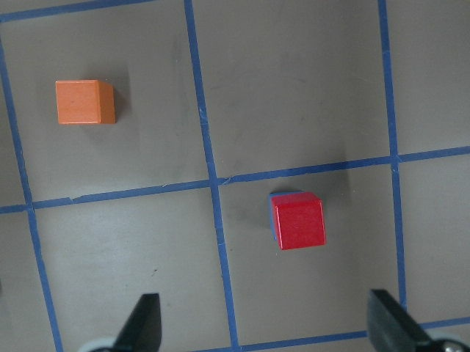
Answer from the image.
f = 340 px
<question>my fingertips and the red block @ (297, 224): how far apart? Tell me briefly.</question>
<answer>Around 8.1 inches to the red block @ (297, 224).</answer>
